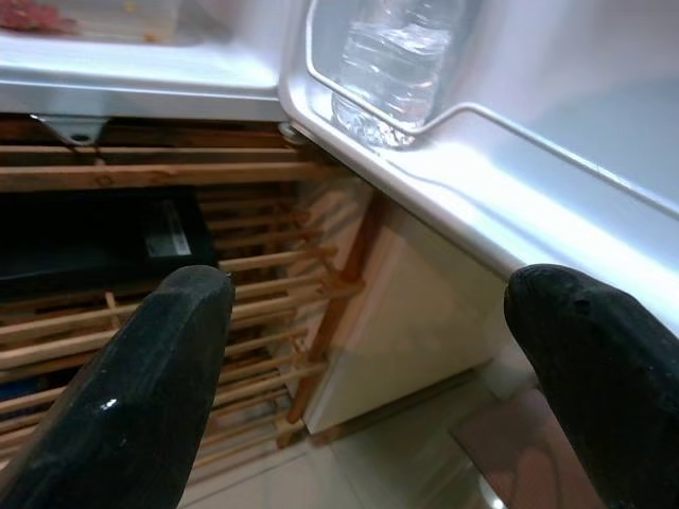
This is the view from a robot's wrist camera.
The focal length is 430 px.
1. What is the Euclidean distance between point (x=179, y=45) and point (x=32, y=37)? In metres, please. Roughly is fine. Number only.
0.12
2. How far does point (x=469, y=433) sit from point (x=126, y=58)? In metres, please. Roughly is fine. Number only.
0.97
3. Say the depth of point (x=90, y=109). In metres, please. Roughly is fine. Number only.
0.33
